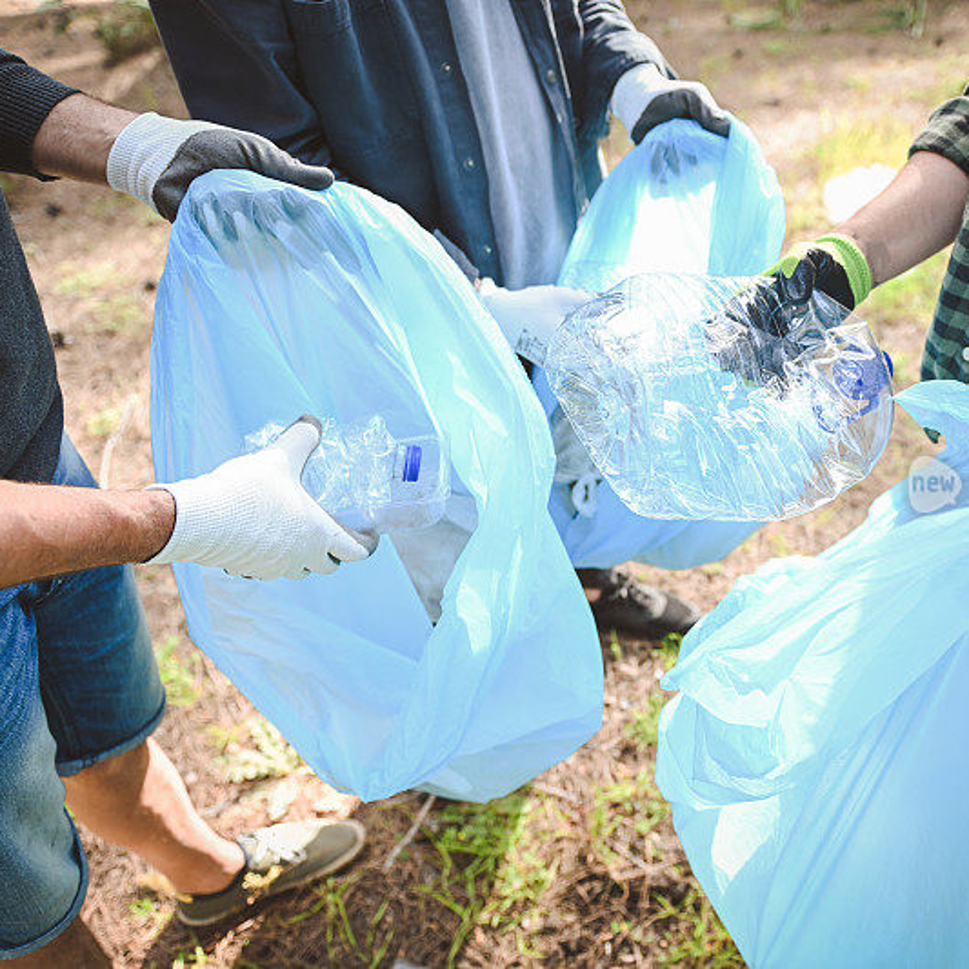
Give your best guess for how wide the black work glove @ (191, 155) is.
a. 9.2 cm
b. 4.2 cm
a
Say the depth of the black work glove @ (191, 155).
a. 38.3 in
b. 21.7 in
a
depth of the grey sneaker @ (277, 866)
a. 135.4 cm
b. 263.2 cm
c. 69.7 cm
a
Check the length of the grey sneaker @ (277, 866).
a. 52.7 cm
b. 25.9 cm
b
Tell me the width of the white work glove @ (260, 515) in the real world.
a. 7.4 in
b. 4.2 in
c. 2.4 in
b
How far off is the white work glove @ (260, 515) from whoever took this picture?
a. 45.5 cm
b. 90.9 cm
b
